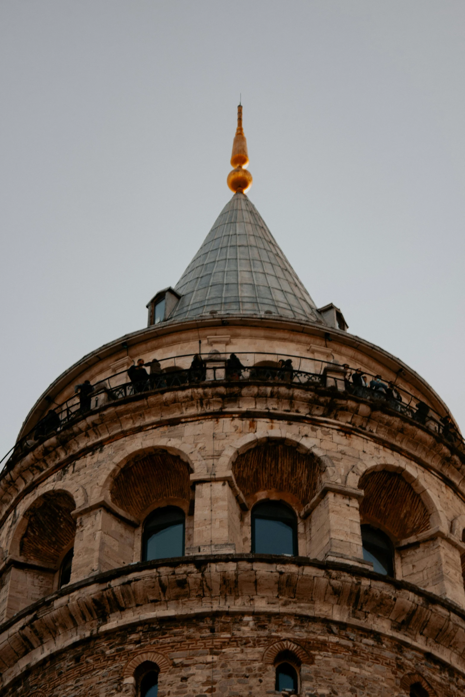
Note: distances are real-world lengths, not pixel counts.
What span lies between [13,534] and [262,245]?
13142 millimetres

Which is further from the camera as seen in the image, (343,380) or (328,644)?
(343,380)

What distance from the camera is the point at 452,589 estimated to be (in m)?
29.0

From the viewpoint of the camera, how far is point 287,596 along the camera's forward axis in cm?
2680

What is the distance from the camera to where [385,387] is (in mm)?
32906

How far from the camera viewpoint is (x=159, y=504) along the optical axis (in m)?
30.6

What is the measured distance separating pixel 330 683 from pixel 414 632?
8.36 ft

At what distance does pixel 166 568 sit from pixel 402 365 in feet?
33.7

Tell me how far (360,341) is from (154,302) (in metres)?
6.45

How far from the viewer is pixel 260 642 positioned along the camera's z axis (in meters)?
25.9

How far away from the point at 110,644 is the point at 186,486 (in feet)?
15.0

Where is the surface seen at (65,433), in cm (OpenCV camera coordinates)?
(-356, 181, 3172)

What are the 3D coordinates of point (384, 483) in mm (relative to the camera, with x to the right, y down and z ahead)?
(3137, 2794, 30766)

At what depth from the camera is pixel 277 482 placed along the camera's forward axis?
99.6 ft

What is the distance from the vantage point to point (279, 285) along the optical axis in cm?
3831

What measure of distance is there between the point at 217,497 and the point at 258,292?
31.4 feet

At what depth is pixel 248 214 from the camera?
43219mm

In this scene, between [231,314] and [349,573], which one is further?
[231,314]

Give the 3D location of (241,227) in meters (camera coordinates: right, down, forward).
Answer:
(0.25, -3.40, 41.91)

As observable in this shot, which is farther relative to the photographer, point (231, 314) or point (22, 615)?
point (231, 314)

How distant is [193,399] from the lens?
3111 cm
